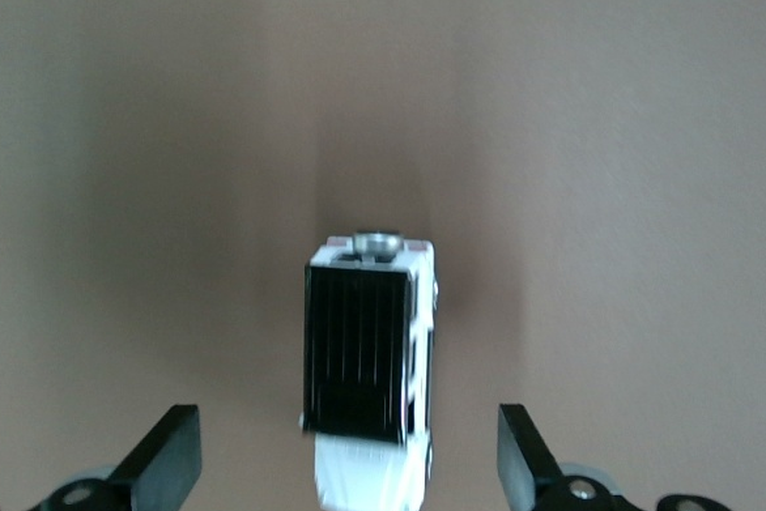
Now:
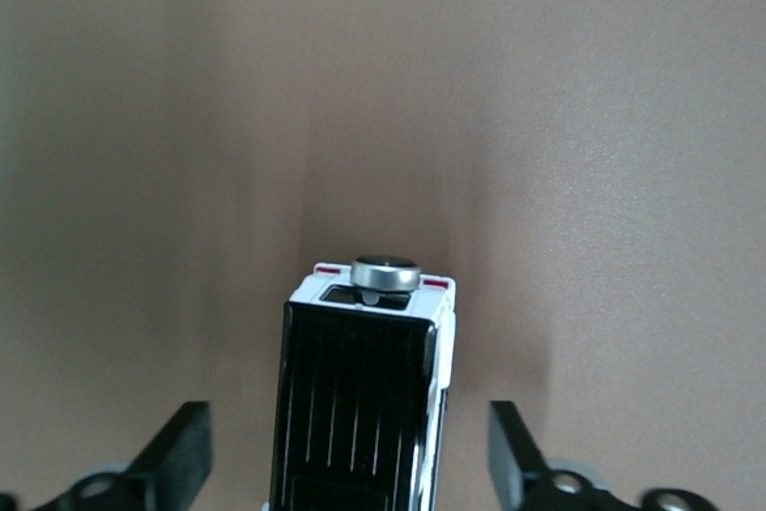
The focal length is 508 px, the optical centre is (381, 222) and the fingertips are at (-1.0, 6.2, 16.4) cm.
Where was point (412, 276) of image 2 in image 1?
[397, 242]
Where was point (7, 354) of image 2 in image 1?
[97, 326]
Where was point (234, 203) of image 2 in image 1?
[263, 195]
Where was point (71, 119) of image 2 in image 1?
[134, 142]
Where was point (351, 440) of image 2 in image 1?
[358, 361]
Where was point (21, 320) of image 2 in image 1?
[105, 299]
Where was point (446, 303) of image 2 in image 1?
[424, 260]
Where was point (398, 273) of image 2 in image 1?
[387, 241]
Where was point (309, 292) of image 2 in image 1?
[322, 257]
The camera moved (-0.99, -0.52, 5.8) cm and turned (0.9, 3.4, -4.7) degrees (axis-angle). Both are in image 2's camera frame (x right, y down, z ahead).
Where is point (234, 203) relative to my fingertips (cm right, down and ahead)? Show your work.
Same point in image 1: (263, 195)
Lens distortion: small, but the point shifts too little to triangulate reliably
Estimated depth ≈ 19.2 cm
Right of the camera = (x - centre x) · depth / focal length = (234 - 381) · 19.2 / 508 = -5.6 cm
Down from the camera = (y - centre y) · depth / focal length = (203 - 222) · 19.2 / 508 = -0.7 cm
From the fingertips = (right, down, depth) - fingertips = (-5.6, -0.7, 19.2) - (-1.0, 6.2, 16.4) = (-4.6, -6.9, 2.8) cm
Is that point where the fingertips would close? no
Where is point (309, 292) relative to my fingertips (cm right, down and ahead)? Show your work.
Same point in image 1: (322, 257)
Lens distortion: small
Without the rotation = (322, 257) rotated by (-0.9, -3.4, 4.7) degrees = (288, 259)
Parallax in y = 259 - 292 = -33 px
Pixels from centre = 259 - 222 = 37 px
Depth = (focal length · move down - pixels from centre · move ahead) / parallax = (508 · (-0.52) - 37 · 5.8) / (-33) = (-264.16 - 214.6) / (-33) = -478.76 / (-33) = 14.5 cm
Right of the camera = (x - centre x) · depth / focal length = (309 - 381) · 14.5 / 508 = -2.1 cm
Down from the camera = (y - centre y) · depth / focal length = (292 - 222) · 14.5 / 508 = 2.0 cm
From the fingertips = (right, down, depth) - fingertips = (-2.1, 2.0, 14.5) - (-1.0, 6.2, 16.4) = (-1.1, -4.2, -1.9) cm
Is that point where the fingertips would close? no
